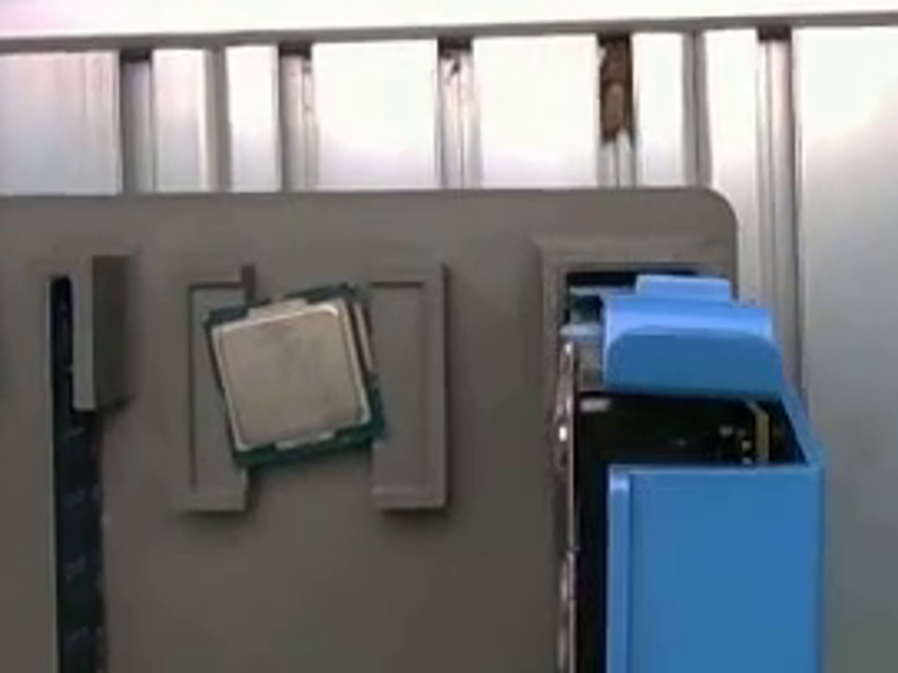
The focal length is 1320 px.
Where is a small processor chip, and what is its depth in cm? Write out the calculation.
Location: (289, 359)
Opposite edges: (280, 301), (313, 453)
Size in pixels = sqrt((313 - 280)^2 + (453 - 301)^2) = 156 px
Real size: about 3.7 cm
Distance = focal length * real size / size in pixels = 1320 * 3.7 / 156 = 31.3 cm
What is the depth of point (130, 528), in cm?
31.8
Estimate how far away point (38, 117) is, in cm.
32.6
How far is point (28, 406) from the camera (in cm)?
31.6
